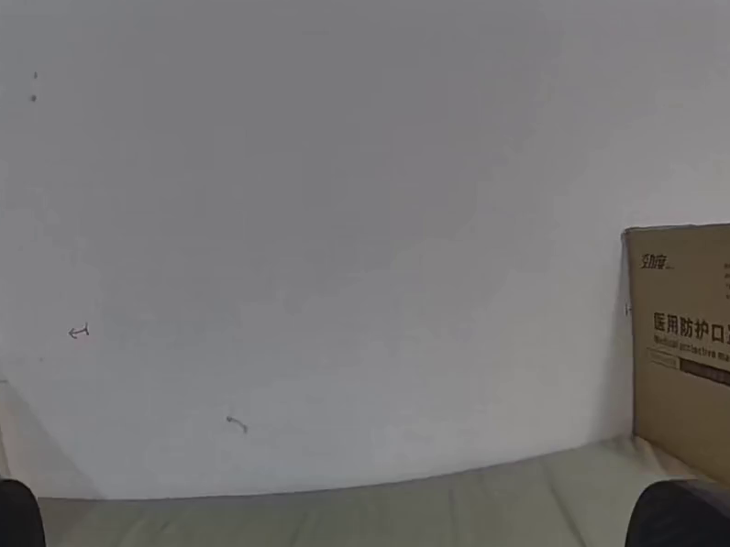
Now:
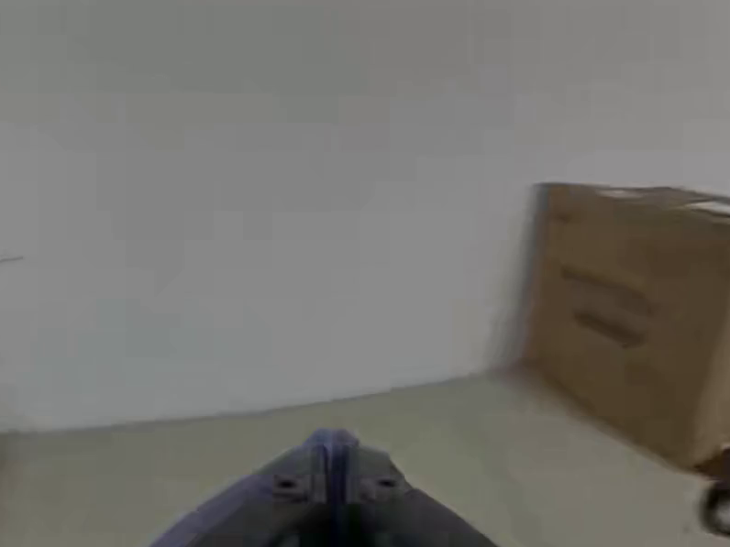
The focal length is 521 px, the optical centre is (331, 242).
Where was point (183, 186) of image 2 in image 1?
[247, 259]
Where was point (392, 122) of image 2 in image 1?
[456, 180]
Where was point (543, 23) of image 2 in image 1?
[604, 60]
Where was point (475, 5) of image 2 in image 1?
[528, 52]
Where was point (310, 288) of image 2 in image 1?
[383, 359]
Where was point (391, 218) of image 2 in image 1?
[465, 281]
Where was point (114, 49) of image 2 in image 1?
[175, 133]
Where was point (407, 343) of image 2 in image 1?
[496, 416]
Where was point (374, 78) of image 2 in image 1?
[432, 138]
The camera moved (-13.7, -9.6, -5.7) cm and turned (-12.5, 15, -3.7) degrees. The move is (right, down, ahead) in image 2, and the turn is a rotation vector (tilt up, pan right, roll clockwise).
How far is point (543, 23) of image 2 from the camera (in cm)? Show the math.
Match in image 1: (604, 60)
Lens distortion: too large to triangulate
Depth ≈ 118.7 cm
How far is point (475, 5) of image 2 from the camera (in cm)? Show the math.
Match in image 1: (528, 52)
Lens distortion: too large to triangulate
Depth ≈ 113.1 cm
